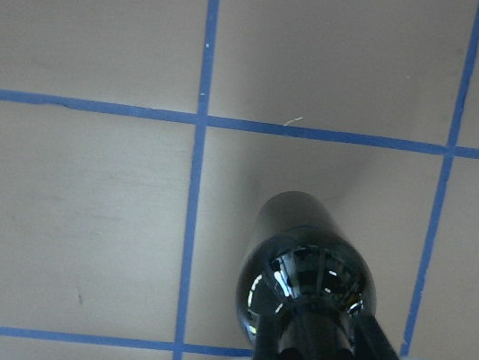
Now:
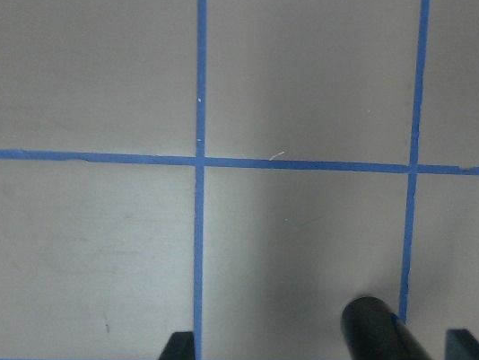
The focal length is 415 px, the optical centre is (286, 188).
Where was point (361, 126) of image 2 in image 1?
[397, 94]
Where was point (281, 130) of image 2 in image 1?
[301, 91]
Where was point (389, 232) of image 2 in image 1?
[412, 222]
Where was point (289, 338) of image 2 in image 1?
hidden
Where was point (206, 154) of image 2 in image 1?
[210, 112]
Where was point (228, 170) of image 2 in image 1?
[233, 132]
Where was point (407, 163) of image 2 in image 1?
[444, 144]
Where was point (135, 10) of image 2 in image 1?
out of view
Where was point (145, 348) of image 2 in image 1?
[121, 324]
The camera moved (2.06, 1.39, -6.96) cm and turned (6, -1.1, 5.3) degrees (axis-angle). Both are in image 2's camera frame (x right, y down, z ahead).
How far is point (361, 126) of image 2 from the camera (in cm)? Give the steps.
In image 1: (397, 94)
Lens distortion: small
With the camera's turn undone = (397, 94) rotated by (-6, 1.1, -5.3) degrees = (396, 128)
Shift in x = 396 − 361 = 35 px
Pixels from centre = 396 − 286 = 110 px
Depth = (focal length × move right − pixels from centre × move ahead) ÷ shift = (415 × 2.06 − 110 × (-6.96)) ÷ 35 = (854.9 − (-765.6)) ÷ 35 = 1620.5 ÷ 35 = 46.3 cm
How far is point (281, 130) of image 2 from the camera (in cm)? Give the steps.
In image 1: (301, 91)
Lens distortion: small
With the camera's turn undone = (301, 91) rotated by (-6, 1.1, -5.3) degrees = (302, 134)
Shift in x = 302 − 281 = 21 px
Pixels from centre = 302 − 286 = 16 px
Depth = (focal length × move right − pixels from centre × move ahead) ÷ shift = (415 × 2.06 − 16 × (-6.96)) ÷ 21 = (854.9 − (-111.36)) ÷ 21 = 966.26 ÷ 21 = 46.0 cm
